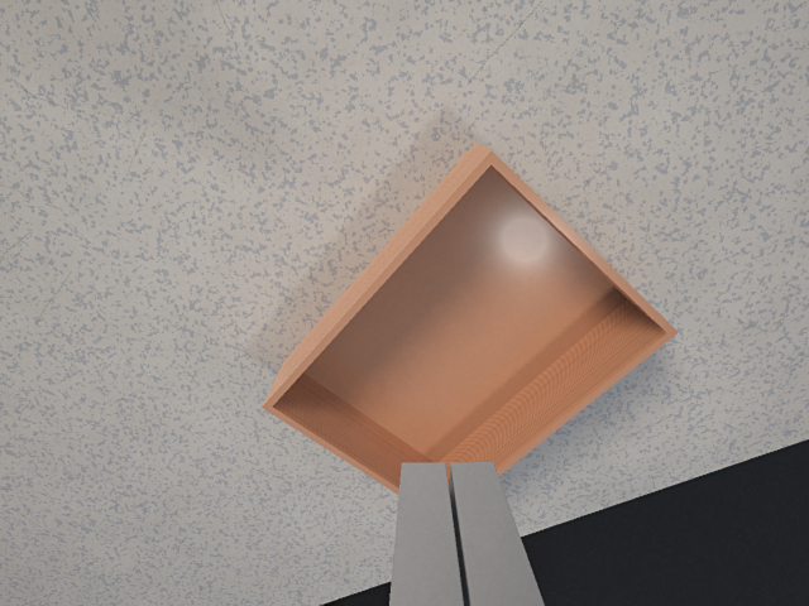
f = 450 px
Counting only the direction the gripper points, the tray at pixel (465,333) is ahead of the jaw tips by 15.5 cm.
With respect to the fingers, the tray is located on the right.
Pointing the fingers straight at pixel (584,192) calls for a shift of 8.4 cm to the right and 3.4 cm up.
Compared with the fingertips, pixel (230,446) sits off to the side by 12.1 cm to the left.
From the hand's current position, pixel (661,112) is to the right.
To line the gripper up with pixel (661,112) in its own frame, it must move 7.1 cm up.
